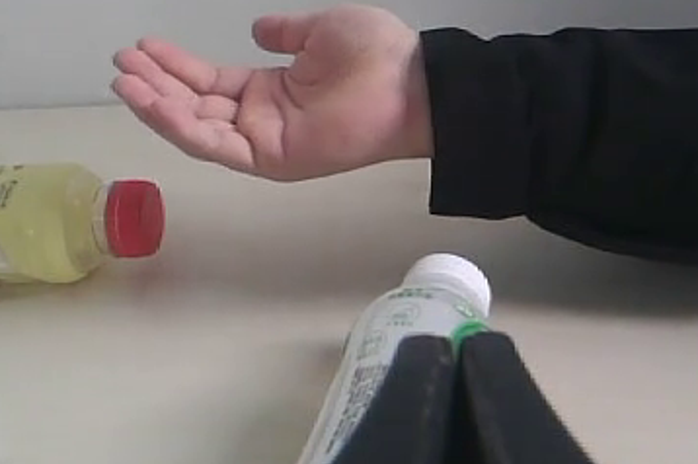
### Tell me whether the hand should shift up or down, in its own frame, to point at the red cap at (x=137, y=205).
down

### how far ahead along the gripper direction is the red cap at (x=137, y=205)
approx. 35.4 cm

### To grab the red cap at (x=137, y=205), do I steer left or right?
left

